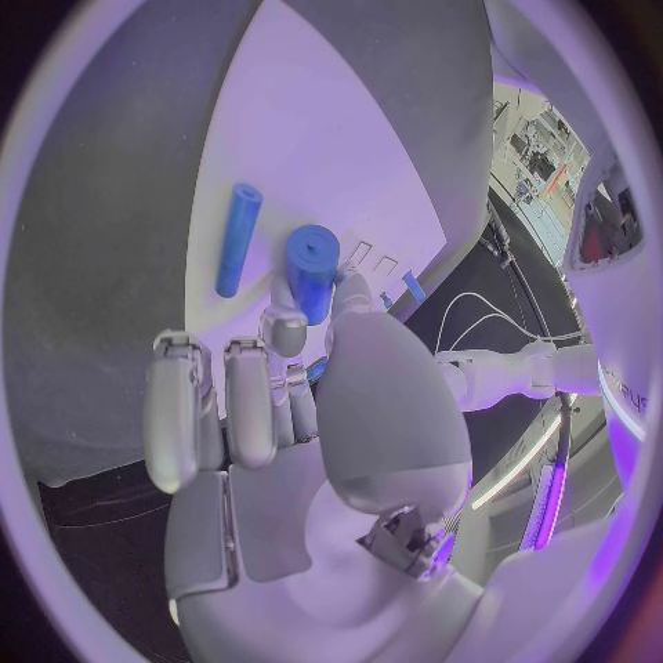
Find which of point (x=283, y=213) and the slim blue rod at (x=238, y=239) lies farther from the camera. Return JSON.

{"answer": "point (x=283, y=213)"}

How far does the camera sit from point (x=375, y=131)? [cm] Return JSON.

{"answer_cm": 8.5}

How far is point (x=185, y=243) from where the picture was taken? [cm] Return JSON.

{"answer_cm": 7.6}

distance camera point (x=421, y=187)
[cm] Return JSON.

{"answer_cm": 14.6}

Depth reading at point (x=218, y=220)? [cm] Return JSON.

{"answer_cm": 7.9}

How far are point (x=421, y=187) and point (x=455, y=214) from each other? [cm] Return JSON.

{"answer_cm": 15.2}

